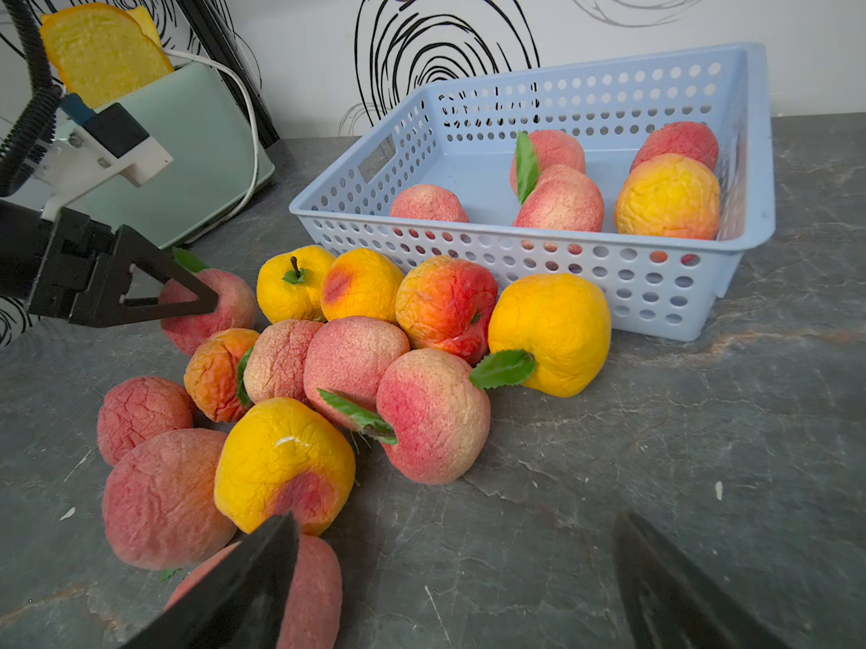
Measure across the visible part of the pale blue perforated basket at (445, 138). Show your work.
Physical span ≈ 33.1 cm
Edge pixels: (315, 241), (773, 185)
Span in the image = sqrt((773 - 315)^2 + (241 - 185)^2) = 461 px
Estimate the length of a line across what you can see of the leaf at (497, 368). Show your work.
Physical span ≈ 3.9 cm
Edge pixels: (470, 373), (536, 363)
Span in the image = sqrt((536 - 470)^2 + (373 - 363)^2) = 67 px
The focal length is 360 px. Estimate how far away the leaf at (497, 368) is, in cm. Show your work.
Distance from the camera = focal length * physical span / span in the image = 360 * 3.9 / 67 = 21.0 cm
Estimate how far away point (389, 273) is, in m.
0.277
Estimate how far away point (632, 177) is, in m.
0.261
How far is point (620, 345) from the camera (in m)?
0.249
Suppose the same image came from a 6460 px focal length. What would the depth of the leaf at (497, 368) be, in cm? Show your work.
Distance from the camera = focal length * physical span / span in the image = 6460 * 3.9 / 67 = 376.0 cm
